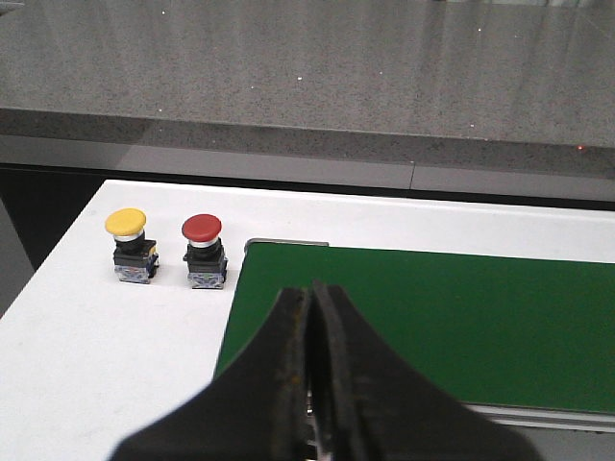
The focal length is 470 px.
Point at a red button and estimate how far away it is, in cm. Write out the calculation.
Position in the image: (202, 228)
Endpoints: (182, 228), (221, 228)
Apparent span = 221 − 182 = 39 px
Real span ≈ 3.8 cm
Depth = focal length × real span ÷ apparent span = 470 × 3.8 ÷ 39 = 45.8 cm
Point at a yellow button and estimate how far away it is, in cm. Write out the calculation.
Position in the image: (127, 221)
Endpoints: (106, 222), (145, 222)
Apparent span = 145 − 106 = 39 px
Real span ≈ 3.6 cm
Depth = focal length × real span ÷ apparent span = 470 × 3.6 ÷ 39 = 43.4 cm
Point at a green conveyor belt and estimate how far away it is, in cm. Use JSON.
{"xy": [503, 330], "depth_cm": 37.4}
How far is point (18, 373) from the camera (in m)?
0.41
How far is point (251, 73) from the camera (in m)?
0.71
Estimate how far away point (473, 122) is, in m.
0.60
